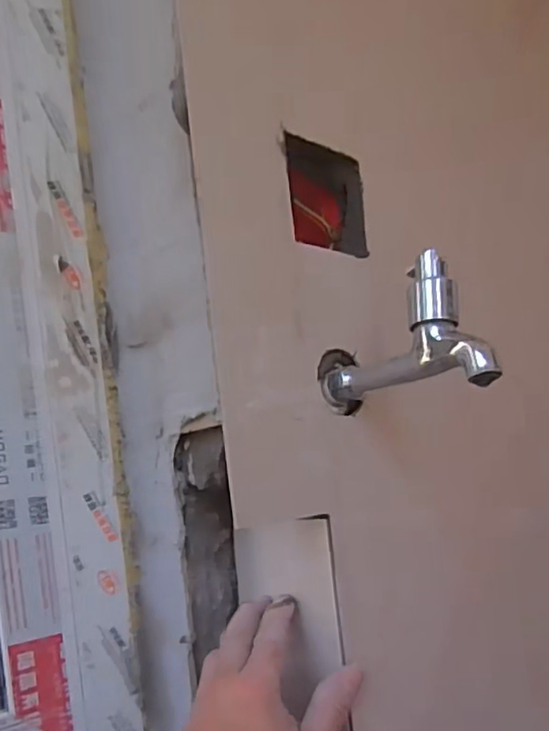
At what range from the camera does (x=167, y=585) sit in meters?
0.433

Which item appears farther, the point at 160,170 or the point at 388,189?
the point at 388,189

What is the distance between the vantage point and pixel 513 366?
749mm

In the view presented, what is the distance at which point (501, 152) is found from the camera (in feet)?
2.516

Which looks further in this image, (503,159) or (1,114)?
(503,159)

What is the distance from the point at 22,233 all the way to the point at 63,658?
0.315 metres

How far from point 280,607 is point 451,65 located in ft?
2.214

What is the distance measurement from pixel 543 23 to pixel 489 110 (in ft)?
0.306

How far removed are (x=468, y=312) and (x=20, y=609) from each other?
0.621 metres

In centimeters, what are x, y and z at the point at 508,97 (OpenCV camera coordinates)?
(26.8, -29.1, 76.0)

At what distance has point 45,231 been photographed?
493 millimetres

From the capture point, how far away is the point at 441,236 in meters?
0.804

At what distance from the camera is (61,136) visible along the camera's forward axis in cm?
51.9

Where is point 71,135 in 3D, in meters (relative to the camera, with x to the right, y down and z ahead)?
(-0.156, -0.168, 0.525)

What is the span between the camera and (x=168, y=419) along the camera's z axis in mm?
438

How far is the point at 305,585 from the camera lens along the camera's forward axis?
39.8cm

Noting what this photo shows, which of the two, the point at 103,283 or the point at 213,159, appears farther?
the point at 103,283

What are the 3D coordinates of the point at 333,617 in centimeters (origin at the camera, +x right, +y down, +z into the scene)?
(3.9, 16.9, 37.5)

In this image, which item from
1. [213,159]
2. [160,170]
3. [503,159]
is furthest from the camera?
[503,159]

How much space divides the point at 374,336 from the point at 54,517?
26.9 centimetres

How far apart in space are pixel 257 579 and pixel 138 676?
128 mm

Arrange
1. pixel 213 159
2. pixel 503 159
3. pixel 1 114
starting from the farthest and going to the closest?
1. pixel 503 159
2. pixel 1 114
3. pixel 213 159

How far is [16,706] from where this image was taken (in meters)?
0.388
